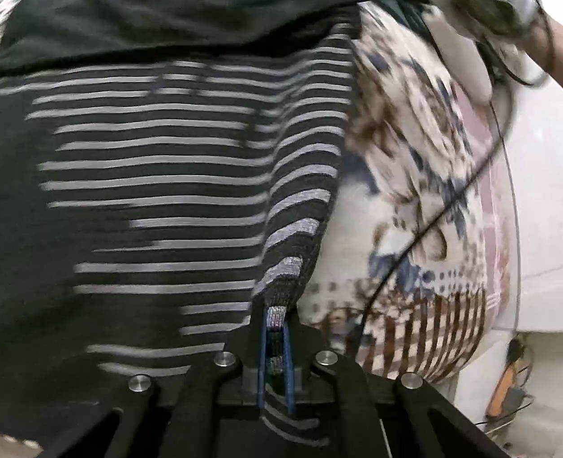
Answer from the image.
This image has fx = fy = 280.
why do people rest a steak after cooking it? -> so it keeps its juices
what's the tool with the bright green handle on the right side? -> the handle over on the right is actually orange, not green.
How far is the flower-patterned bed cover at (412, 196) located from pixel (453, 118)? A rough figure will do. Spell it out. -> two hundred seven millimetres
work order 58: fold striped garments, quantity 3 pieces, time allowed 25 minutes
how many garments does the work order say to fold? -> the work order says to fold 3 pieces.
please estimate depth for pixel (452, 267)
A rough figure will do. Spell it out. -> three hundred ten millimetres
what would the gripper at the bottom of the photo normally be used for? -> grabbing and holding things
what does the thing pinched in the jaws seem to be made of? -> soft fabric
